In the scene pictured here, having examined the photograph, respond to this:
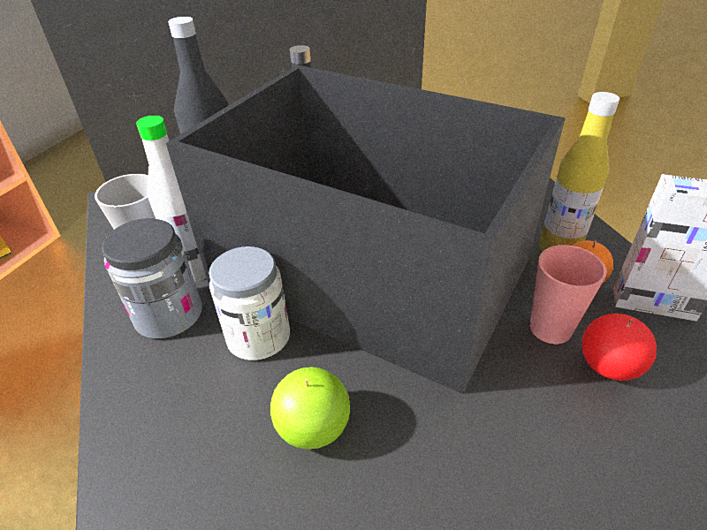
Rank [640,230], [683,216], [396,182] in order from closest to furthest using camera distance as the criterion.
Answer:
[683,216] < [640,230] < [396,182]

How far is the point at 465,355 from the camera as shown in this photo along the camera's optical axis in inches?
21.12

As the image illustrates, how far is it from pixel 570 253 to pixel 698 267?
0.147 m

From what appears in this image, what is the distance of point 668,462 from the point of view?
0.512 meters

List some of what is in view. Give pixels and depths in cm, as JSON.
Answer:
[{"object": "cup", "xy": [560, 298], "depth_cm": 56.8}, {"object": "bottle", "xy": [581, 177], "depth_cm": 65.2}, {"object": "box", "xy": [668, 253], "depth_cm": 59.7}, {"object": "jar", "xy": [250, 302], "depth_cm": 55.4}]

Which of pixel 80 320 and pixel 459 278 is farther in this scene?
pixel 80 320

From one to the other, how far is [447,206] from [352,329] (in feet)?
0.828

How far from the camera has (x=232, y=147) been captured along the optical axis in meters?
0.667

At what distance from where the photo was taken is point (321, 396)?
0.497 meters

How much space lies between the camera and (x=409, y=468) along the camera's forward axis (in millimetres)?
516

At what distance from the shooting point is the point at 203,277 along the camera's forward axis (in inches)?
28.80

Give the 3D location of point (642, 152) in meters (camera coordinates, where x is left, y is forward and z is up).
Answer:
(-1.436, 2.547, 0.559)

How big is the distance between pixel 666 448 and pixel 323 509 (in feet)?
1.156

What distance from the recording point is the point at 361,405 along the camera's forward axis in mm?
572

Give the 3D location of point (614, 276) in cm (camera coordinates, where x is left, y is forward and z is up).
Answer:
(-36.2, 71.2, -1.7)

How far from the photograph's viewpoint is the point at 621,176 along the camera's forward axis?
2393 millimetres

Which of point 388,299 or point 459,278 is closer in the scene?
point 459,278

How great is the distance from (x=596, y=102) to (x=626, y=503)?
43.5cm
